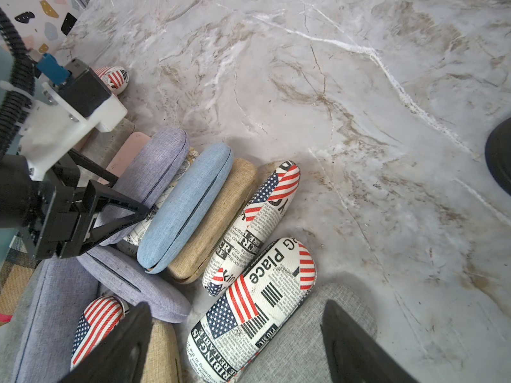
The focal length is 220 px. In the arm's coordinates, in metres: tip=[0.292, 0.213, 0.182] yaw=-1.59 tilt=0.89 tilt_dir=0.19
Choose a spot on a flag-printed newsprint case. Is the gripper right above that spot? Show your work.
Flag-printed newsprint case: pixel (250, 315)
Where the gripper would land: (270, 299)
Offset right in the image: about -0.021 m
Offset up in the image: about -0.014 m
Image right, in the arm's axes = (cos(yaw), sin(yaw)) = (cos(-1.59), sin(-1.59)) = (-0.019, -1.000)
Image up, in the arm's axes = (-sin(yaw), cos(yaw)) = (1.000, -0.019)
Move = offset right * image right + offset up * image up = -0.021 * (-0.019, -1.000) + (-0.014) * (1.000, -0.019) = (-0.014, 0.021) m
New position = tip + move = (0.292, 0.213) + (-0.014, 0.021) = (0.278, 0.234) m
Distance to move = sqrt((-0.014)^2 + 0.021^2) = 0.025 m
Lined up (within 0.02 m)? 0.025 >= 0.02, so no
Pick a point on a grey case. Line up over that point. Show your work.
Grey case: pixel (299, 331)
Where the gripper would land: (270, 299)
Offset right in the image: about 0.025 m
Offset up in the image: about -0.026 m
Image right, in the arm's axes = (cos(yaw), sin(yaw)) = (cos(-1.59), sin(-1.59)) = (-0.019, -1.000)
Image up, in the arm's axes = (-sin(yaw), cos(yaw)) = (1.000, -0.019)
Move = offset right * image right + offset up * image up = 0.025 * (-0.019, -1.000) + (-0.026) * (1.000, -0.019) = (-0.026, -0.025) m
New position = tip + move = (0.292, 0.213) + (-0.026, -0.025) = (0.266, 0.188) m
Distance to move = sqrt((-0.026)^2 + (-0.025)^2) = 0.036 m
Lined up before moving (within 0.02 m)? 0.036 >= 0.02, so no
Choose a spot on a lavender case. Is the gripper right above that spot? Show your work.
Lavender case: pixel (160, 155)
Where the gripper would land: (270, 299)
Offset right in the image: about -0.111 m
Offset up in the image: about 0.136 m
Image right, in the arm's axes = (cos(yaw), sin(yaw)) = (cos(-1.59), sin(-1.59)) = (-0.019, -1.000)
Image up, in the arm's axes = (-sin(yaw), cos(yaw)) = (1.000, -0.019)
Move = offset right * image right + offset up * image up = -0.111 * (-0.019, -1.000) + 0.136 * (1.000, -0.019) = (0.138, 0.108) m
New position = tip + move = (0.292, 0.213) + (0.138, 0.108) = (0.430, 0.321) m
Distance to move = sqrt(0.138^2 + 0.108^2) = 0.175 m
Lined up (within 0.02 m)? 0.175 >= 0.02, so no
